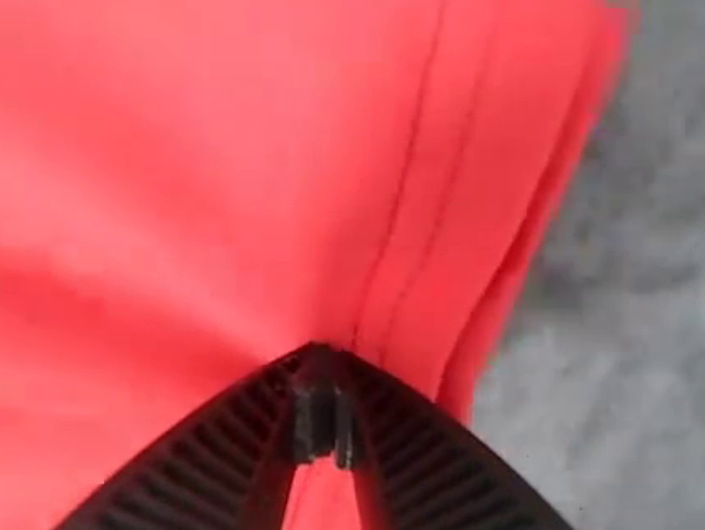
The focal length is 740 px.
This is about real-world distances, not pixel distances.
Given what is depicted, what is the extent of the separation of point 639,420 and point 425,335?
45 mm

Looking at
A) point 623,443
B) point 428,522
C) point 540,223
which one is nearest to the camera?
point 428,522

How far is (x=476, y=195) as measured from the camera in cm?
10.8

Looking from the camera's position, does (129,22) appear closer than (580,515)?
Yes

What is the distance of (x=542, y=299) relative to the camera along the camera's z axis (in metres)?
0.122

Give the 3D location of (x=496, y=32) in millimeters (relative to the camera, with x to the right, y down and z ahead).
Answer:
(19, -31, 98)

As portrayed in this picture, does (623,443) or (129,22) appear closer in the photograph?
(129,22)

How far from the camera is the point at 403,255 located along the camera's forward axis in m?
0.117

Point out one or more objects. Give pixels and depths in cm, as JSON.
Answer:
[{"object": "red shirt", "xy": [121, 147], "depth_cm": 11.1}]

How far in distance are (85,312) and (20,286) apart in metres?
0.011

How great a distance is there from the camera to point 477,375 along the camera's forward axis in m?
0.129

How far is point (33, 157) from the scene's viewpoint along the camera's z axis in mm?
113

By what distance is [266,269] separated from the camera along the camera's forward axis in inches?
4.71

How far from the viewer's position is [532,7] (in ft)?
0.317

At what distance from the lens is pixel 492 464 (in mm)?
99

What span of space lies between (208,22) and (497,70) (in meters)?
0.039

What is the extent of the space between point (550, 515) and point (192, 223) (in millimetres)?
67

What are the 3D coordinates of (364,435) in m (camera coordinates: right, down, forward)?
(0.002, 0.025, 0.109)
